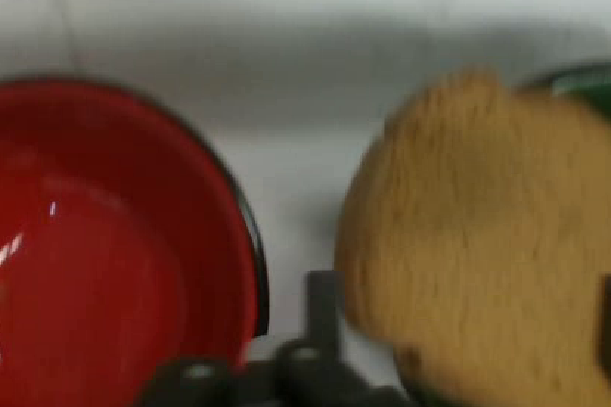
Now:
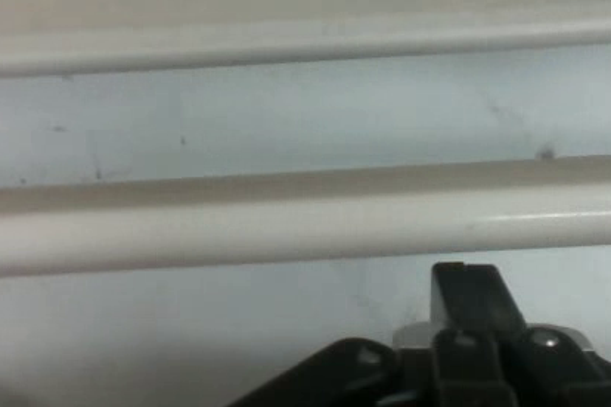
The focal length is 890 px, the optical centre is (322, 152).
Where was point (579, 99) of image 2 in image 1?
out of view
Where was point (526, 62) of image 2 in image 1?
out of view
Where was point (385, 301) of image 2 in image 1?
out of view
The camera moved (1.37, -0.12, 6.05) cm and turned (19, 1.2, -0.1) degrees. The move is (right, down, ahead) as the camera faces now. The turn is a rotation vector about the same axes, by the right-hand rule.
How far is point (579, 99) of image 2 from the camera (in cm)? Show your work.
In image 1: out of view, so can't triangulate
Depth by eye ≈ 32.2 cm
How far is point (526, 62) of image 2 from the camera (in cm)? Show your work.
In image 1: out of view, so can't triangulate
Depth by eye ≈ 32.9 cm
